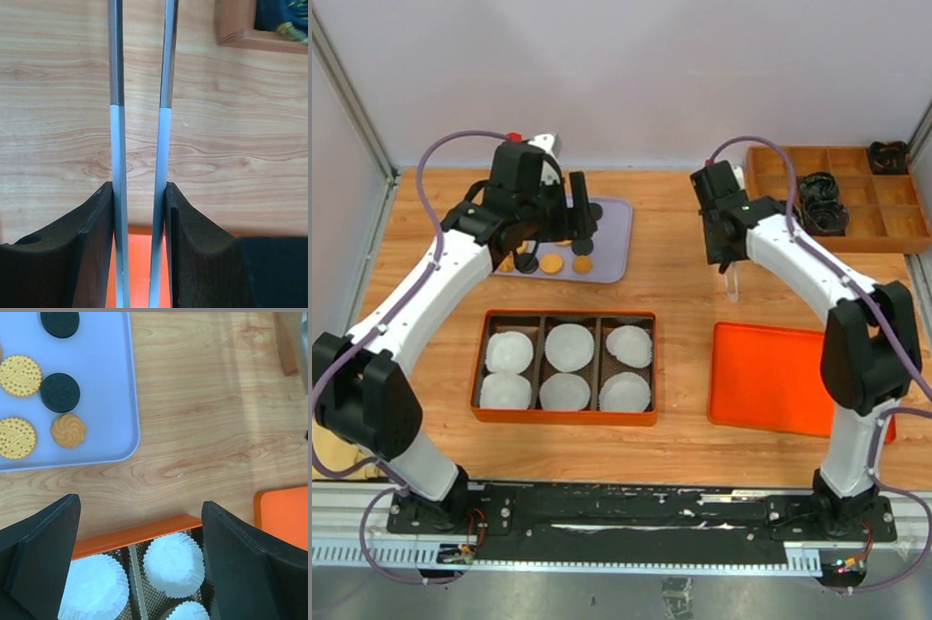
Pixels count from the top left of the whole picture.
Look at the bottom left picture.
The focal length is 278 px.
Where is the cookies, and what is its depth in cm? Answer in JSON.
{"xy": [18, 375], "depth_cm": 31.6}
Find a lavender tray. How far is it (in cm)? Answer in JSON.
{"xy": [101, 370], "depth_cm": 35.6}
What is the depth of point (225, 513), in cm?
11.8
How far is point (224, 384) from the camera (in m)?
0.416
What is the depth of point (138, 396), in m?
0.374
